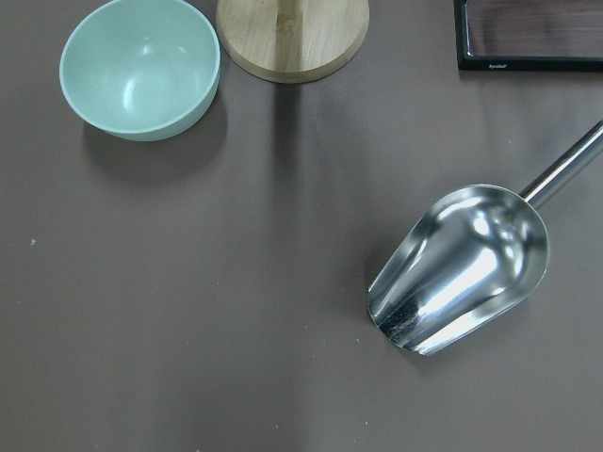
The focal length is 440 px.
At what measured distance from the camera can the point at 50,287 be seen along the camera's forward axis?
14.77 inches

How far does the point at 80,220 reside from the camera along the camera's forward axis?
389mm

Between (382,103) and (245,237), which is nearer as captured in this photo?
(245,237)

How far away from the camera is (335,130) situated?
405 mm

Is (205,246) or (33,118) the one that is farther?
(33,118)

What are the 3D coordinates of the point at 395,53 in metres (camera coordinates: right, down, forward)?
(0.090, -0.167, 0.423)

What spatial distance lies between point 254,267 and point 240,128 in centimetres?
13.2

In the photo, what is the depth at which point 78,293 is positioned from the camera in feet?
1.225

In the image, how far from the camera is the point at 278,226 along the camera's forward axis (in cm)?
38.4

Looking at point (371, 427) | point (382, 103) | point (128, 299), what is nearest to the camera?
point (371, 427)

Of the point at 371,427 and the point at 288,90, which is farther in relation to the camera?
the point at 288,90

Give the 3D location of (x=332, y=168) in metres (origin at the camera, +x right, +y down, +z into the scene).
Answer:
(0.027, -0.051, 0.396)

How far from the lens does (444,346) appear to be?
0.335 metres

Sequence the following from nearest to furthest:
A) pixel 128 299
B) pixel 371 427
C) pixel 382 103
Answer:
pixel 371 427
pixel 128 299
pixel 382 103

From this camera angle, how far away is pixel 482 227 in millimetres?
352

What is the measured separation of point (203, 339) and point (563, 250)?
1.032 feet

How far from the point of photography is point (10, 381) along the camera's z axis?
1.171ft

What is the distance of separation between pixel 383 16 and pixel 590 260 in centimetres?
29.6

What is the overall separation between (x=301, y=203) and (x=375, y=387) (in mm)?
165

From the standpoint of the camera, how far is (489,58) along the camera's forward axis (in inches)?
15.94

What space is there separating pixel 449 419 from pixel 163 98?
0.374 m

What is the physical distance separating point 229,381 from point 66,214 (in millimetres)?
209

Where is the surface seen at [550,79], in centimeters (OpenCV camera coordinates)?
(23.5, -13.8, 41.2)
